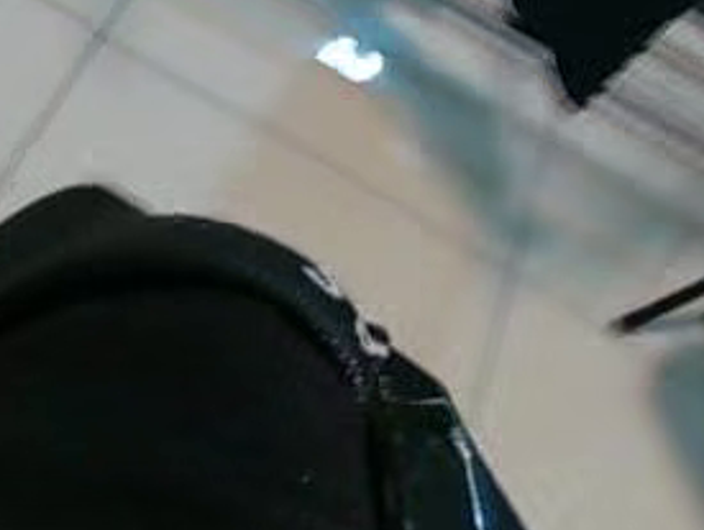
Question: I'd like the distance from the camera to the spot at pixel (x=14, y=226).
Answer: 13.6 cm

Question: The spot at pixel (x=124, y=288) and the spot at pixel (x=34, y=160): which is further from the camera?
Answer: The spot at pixel (x=34, y=160)

Question: What's the distance to the spot at pixel (x=339, y=521) from the camera position?
Answer: 7.3 cm

Question: Find the distance between the spot at pixel (x=270, y=433) and the camera.
Answer: 7.9 cm

Question: How far are the spot at pixel (x=270, y=433) and the spot at pixel (x=34, y=160) from each other?
Answer: 97.3 cm

Question: What is the depth value of the spot at pixel (x=172, y=311)?
Answer: 9.5 cm

